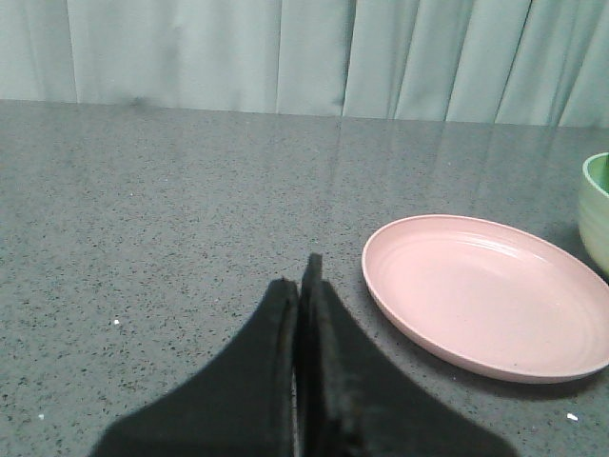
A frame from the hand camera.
Less than 51 in between the lens and pixel [98, 71]?
yes

Less than 9 in between the lens and pixel [32, 284]?
no

Less than 30 in between the lens and pixel [217, 314]?
yes

Less than 30 in between the lens and pixel [547, 418]?
yes

Less than 20 in between the lens and pixel [270, 125]?
no

Less than 1 in between the lens and pixel [236, 404]?
no

How far is pixel [32, 284] from pixel [547, 418]?
14.7 in

What distance is there between pixel [270, 125] and pixel [217, 314]?
17.8 in

